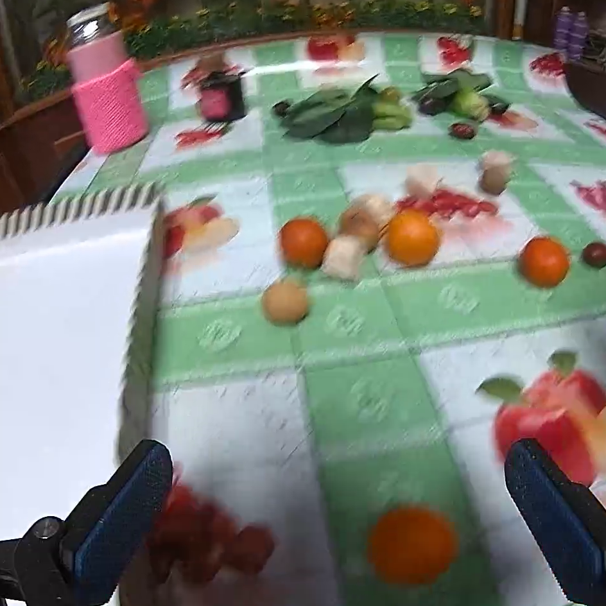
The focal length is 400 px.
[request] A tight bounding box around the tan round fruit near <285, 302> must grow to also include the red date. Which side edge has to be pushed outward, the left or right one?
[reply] Right
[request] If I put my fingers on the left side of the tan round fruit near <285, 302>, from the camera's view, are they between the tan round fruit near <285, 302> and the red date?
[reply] No
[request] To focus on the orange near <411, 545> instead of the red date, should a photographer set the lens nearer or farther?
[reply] Nearer
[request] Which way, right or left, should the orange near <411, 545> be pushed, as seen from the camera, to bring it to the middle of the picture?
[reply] Left
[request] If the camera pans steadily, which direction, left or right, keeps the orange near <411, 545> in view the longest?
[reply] Right
